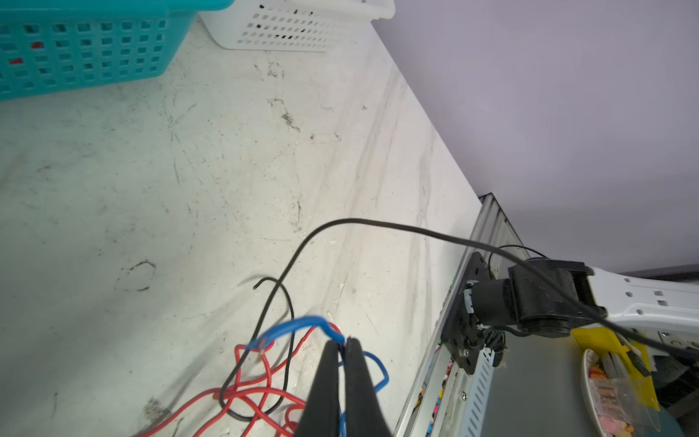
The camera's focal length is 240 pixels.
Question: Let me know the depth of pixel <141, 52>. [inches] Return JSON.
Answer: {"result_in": 7.1}

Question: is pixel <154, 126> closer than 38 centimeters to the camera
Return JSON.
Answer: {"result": true}

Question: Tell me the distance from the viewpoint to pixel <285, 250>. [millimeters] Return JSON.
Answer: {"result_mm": 249}

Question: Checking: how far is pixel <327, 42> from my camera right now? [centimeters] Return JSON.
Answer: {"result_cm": 35.3}

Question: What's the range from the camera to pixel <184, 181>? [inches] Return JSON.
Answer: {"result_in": 8.4}

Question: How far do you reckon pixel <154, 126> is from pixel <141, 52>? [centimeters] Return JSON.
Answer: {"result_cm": 5.4}

